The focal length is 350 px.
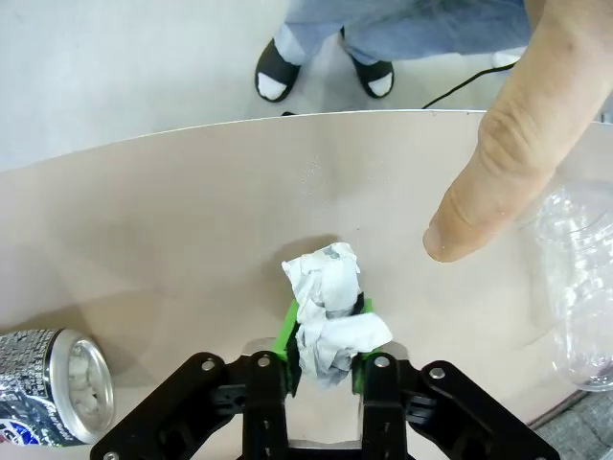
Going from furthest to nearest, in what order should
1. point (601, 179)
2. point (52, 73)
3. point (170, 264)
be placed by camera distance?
1. point (52, 73)
2. point (601, 179)
3. point (170, 264)

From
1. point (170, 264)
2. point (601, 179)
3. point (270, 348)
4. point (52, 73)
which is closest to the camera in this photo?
point (270, 348)

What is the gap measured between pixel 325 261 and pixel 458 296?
3.34 inches

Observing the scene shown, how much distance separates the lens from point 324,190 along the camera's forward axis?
14.3 centimetres

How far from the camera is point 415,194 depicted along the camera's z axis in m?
0.152

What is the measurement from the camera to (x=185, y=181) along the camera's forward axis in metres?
0.130

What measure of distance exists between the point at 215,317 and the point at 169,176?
0.065 m

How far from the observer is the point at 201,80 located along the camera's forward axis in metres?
0.752

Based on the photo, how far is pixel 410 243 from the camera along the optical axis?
0.159m

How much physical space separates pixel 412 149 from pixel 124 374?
6.90 inches

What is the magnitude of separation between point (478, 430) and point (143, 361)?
0.478ft

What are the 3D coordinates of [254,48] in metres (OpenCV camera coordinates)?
(-0.140, -0.454, 0.758)

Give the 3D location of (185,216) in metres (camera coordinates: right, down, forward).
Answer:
(-0.051, -0.008, 0.134)

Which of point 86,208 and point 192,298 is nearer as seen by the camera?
point 86,208

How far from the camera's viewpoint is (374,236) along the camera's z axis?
15.4 cm

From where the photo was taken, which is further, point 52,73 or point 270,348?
point 52,73

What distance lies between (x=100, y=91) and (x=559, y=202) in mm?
924

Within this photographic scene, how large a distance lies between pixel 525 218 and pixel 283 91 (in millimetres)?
708

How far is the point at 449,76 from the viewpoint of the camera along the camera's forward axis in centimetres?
88.2

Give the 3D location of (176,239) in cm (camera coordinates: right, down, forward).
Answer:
(-5.5, 0.2, 13.5)

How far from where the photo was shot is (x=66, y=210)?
12.1cm

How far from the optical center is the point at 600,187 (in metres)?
0.173

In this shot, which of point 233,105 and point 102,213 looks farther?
point 233,105
